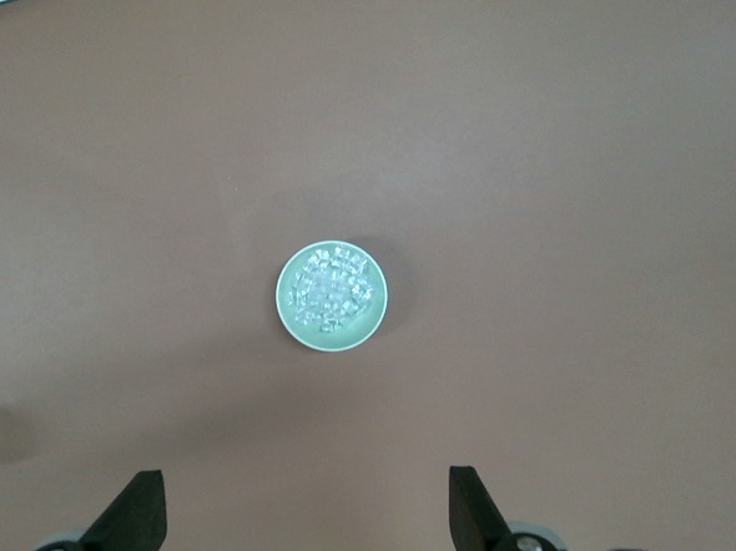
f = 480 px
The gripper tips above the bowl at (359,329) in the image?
no
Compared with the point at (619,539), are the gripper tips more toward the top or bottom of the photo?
top
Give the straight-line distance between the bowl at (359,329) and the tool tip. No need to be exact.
17 inches
